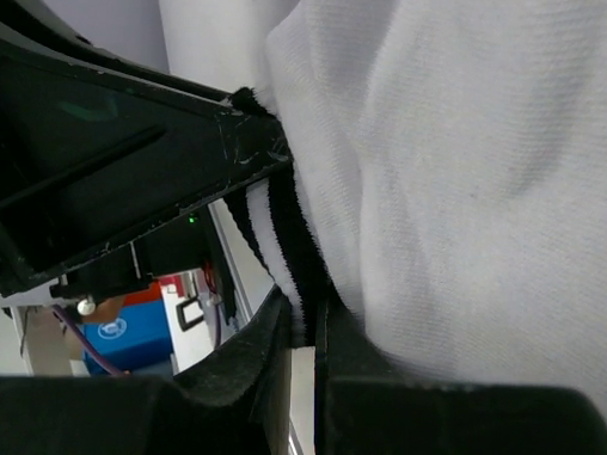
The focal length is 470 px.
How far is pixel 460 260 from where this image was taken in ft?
0.274

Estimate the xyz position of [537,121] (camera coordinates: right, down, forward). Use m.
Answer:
(0.031, -0.014, 0.061)

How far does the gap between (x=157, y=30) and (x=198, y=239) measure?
0.319 m

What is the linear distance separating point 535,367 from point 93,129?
124mm

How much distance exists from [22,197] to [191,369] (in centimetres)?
8.5

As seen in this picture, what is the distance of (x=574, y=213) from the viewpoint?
0.060 m

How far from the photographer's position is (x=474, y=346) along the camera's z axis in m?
0.084

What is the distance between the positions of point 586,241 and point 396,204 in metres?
0.043

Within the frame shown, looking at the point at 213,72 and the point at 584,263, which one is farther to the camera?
the point at 213,72

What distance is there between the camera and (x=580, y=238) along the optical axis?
2.33 inches

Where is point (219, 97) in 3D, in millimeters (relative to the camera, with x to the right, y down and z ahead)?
(-26, -40, 148)

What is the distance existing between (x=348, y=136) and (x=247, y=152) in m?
0.037

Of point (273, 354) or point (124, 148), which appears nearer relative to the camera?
point (273, 354)

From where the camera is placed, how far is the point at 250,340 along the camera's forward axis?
0.095 m

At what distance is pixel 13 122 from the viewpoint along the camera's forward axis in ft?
0.443

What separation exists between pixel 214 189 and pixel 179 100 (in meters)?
0.026

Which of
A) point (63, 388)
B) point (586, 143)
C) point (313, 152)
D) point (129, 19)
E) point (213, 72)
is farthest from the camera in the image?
point (129, 19)

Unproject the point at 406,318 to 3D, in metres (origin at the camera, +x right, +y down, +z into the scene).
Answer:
(0.022, 0.019, 0.098)

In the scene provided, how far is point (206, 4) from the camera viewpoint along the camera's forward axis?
277mm

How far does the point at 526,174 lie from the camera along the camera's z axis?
0.066 meters

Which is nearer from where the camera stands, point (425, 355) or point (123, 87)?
point (425, 355)

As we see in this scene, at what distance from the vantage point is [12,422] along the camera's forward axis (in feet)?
0.109

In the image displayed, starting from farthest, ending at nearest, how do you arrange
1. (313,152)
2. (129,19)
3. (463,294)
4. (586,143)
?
(129,19)
(313,152)
(463,294)
(586,143)
